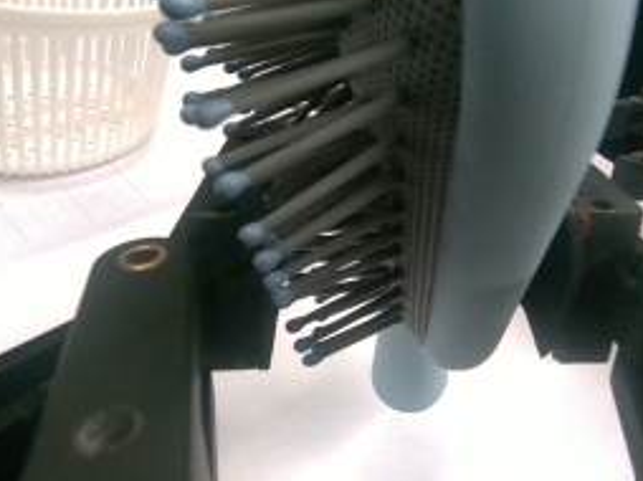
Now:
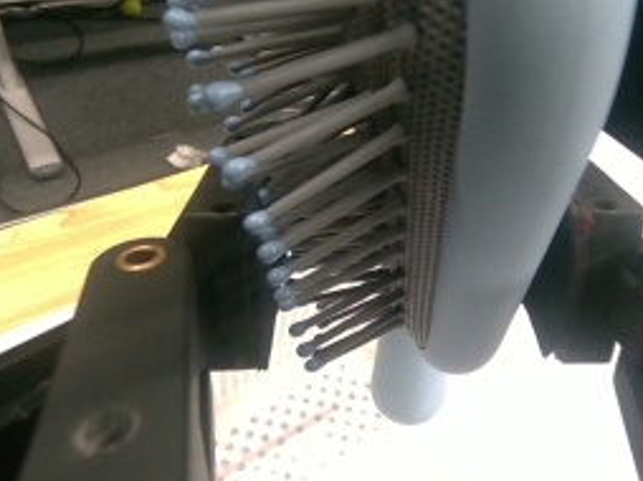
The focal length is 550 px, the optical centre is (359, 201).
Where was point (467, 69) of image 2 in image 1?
on the gripper
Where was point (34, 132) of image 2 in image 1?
out of view
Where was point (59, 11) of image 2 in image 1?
out of view
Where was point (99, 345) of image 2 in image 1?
on the gripper
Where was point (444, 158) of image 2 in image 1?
on the gripper
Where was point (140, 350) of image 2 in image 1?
on the gripper
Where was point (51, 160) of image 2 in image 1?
out of view
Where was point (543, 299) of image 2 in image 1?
on the gripper
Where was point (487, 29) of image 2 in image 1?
on the gripper
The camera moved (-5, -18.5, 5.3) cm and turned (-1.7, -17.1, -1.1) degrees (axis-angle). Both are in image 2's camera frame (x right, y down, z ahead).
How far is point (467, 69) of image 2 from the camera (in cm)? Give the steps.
Match in image 1: it moves with the camera, so can't triangulate
Depth by eye ≈ 5.8 cm
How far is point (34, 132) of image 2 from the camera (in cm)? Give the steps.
Match in image 1: out of view, so can't triangulate
Depth by eye ≈ 133.1 cm
